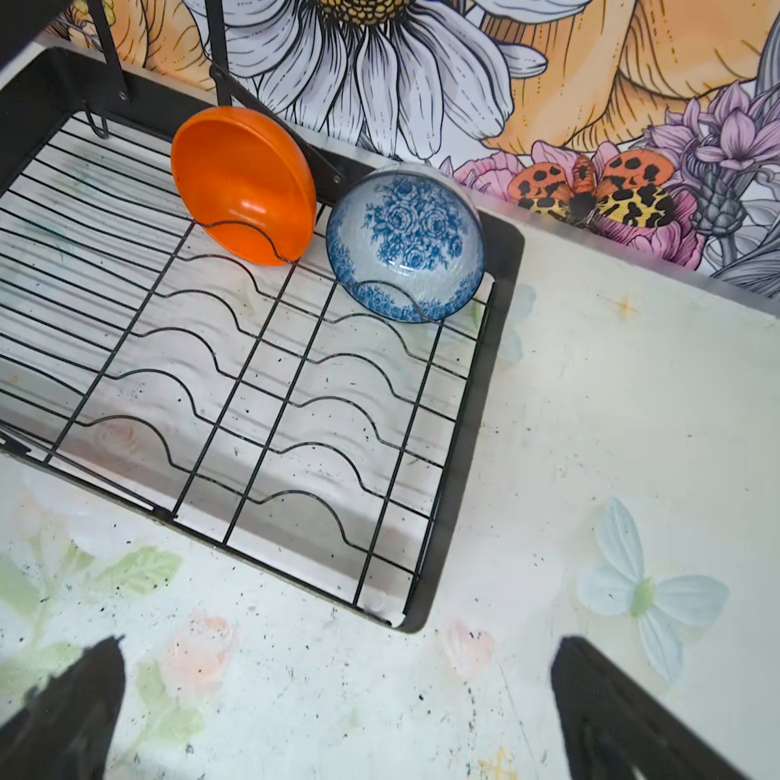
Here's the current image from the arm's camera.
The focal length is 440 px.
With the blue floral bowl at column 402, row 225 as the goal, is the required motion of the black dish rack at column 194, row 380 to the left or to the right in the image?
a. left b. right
b
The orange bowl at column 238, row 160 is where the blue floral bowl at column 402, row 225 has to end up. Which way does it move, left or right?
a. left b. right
a
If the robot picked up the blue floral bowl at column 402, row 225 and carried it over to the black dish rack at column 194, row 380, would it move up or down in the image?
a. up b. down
b
